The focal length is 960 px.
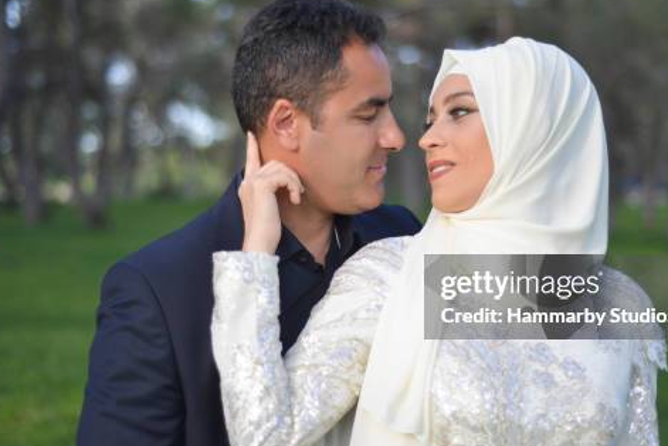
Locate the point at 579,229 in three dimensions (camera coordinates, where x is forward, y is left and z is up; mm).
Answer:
(2470, -632, -16)

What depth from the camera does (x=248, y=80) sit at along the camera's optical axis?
3.18 metres

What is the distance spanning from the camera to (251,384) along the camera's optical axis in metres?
2.32

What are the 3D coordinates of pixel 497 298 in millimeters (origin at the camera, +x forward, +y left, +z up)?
(2506, -425, -198)

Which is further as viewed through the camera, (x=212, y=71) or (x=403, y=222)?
(x=212, y=71)

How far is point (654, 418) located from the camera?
2559 millimetres

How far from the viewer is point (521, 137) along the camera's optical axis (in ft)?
8.10

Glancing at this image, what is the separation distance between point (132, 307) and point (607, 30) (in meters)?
23.1

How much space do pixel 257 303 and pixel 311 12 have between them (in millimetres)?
1099

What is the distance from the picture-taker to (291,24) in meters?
3.11

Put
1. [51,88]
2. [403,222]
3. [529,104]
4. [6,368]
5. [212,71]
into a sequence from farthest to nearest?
1. [212,71]
2. [51,88]
3. [6,368]
4. [403,222]
5. [529,104]

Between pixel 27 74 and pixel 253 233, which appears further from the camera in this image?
pixel 27 74

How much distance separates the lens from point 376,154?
10.5 feet

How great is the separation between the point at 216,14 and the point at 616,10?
21.2m

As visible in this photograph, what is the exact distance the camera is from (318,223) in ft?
10.6

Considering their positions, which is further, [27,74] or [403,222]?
[27,74]

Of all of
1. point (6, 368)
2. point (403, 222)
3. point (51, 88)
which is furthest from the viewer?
point (51, 88)

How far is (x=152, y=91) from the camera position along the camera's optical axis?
39980 mm

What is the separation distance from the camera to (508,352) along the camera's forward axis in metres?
2.48

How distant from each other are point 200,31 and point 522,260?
1533 inches

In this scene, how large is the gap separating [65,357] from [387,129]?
7385 millimetres

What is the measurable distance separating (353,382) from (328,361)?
0.29 feet

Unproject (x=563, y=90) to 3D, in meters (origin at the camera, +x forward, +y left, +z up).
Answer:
(2.55, -0.61, 0.35)
